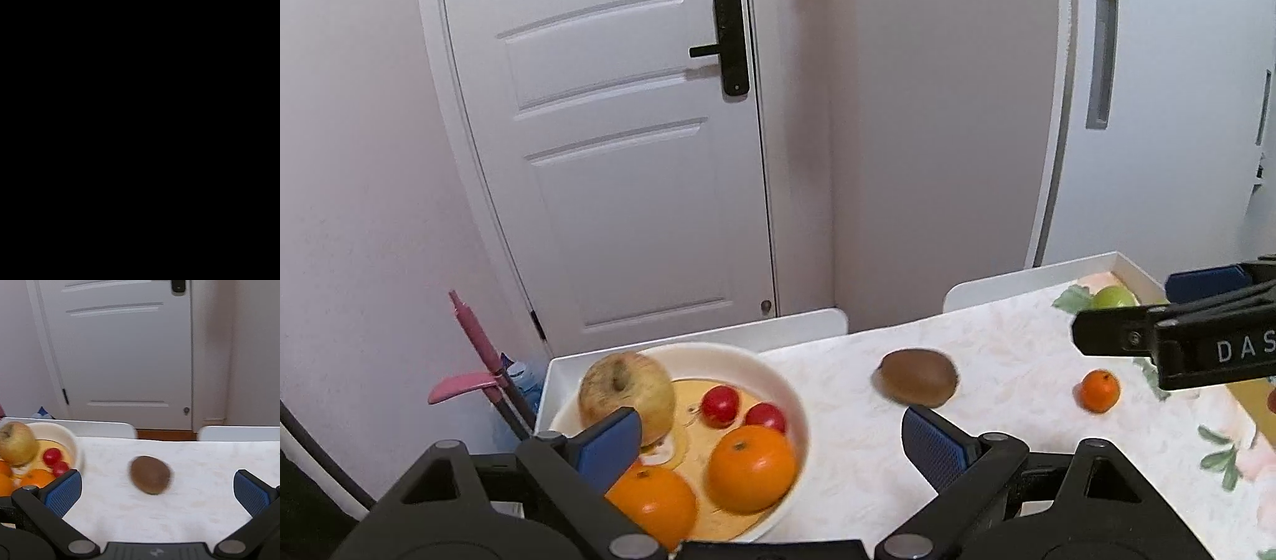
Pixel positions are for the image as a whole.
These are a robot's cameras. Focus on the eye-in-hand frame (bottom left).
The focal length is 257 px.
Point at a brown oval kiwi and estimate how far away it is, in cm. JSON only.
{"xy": [151, 474], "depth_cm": 33.7}
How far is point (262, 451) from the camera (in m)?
0.39
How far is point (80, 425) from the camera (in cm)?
42.9
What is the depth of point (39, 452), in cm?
41.2
